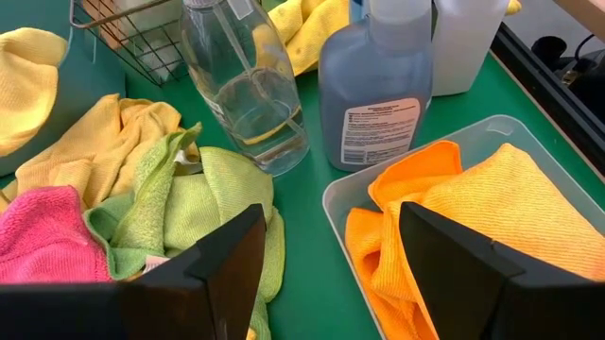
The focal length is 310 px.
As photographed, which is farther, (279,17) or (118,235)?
(279,17)

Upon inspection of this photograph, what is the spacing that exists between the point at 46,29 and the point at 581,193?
2.035 ft

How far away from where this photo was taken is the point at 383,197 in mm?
257

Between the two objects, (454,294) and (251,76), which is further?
(251,76)

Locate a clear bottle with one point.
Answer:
[240, 85]

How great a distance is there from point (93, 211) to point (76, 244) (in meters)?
0.03

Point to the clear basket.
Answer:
(330, 193)

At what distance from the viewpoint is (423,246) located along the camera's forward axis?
88mm

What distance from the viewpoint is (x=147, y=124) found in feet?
1.16

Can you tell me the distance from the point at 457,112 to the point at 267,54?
9.75 inches

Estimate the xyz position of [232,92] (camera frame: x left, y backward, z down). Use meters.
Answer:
(0.051, -0.229, -0.057)

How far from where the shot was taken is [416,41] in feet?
0.70

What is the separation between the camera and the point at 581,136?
1.019ft

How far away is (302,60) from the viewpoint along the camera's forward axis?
368 millimetres

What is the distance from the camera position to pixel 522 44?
14.56 inches

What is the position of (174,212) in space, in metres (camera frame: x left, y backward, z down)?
(0.116, -0.283, 0.041)

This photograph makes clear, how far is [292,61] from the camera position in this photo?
1.205 feet

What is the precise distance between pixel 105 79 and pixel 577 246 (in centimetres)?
47.4
